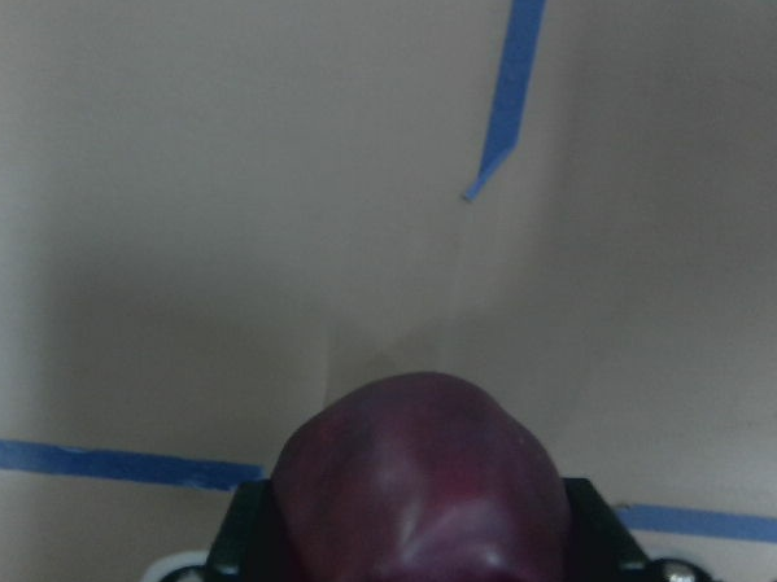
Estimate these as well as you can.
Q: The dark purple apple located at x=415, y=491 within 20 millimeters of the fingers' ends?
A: No.
